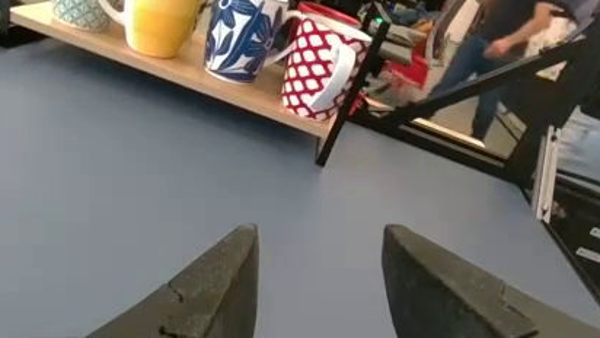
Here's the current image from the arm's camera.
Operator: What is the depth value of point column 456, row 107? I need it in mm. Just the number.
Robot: 781
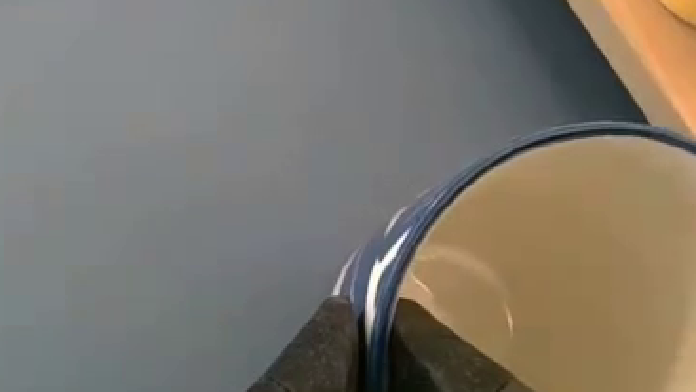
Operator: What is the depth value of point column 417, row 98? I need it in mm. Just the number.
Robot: 230
